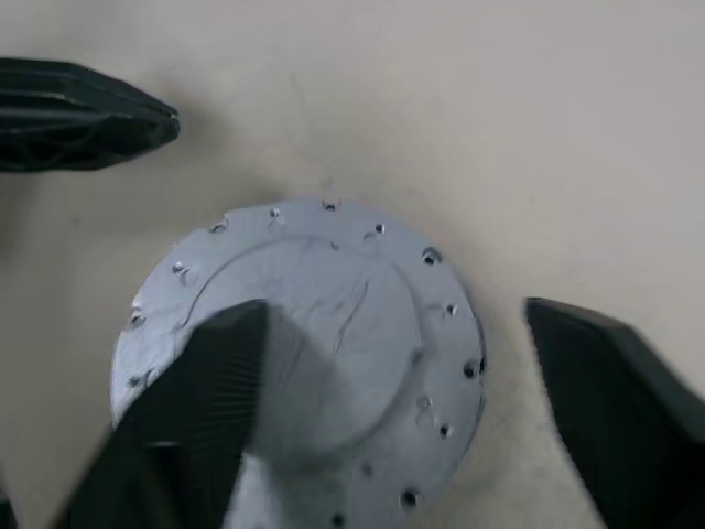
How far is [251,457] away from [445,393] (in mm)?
43

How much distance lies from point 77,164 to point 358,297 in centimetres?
10.2

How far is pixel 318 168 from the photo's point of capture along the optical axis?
182 mm

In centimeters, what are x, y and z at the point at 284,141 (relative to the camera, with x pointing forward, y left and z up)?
(18.9, 2.7, 5.4)

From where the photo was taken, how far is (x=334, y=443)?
90 millimetres

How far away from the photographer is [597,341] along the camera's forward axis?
73mm

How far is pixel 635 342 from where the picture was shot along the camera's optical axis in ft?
0.230

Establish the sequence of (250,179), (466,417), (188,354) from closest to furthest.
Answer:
(188,354) → (466,417) → (250,179)

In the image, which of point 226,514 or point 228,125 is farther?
point 228,125

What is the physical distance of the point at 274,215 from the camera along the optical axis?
0.383ft

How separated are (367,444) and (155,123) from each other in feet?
0.377

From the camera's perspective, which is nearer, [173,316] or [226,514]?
[226,514]

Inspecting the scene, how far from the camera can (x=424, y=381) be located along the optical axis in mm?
93

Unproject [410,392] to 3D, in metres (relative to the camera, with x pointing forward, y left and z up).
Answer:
(0.092, -0.013, -0.027)

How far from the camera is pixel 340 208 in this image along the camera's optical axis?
0.116m

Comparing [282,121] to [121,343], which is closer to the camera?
[121,343]

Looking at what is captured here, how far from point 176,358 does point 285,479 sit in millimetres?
37

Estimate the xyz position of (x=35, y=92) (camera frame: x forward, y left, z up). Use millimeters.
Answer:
(122, 88, 49)

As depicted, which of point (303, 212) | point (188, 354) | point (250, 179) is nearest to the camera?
point (188, 354)

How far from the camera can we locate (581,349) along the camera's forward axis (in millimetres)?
78

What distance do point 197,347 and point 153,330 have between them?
0.133 ft

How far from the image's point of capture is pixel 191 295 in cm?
10.9
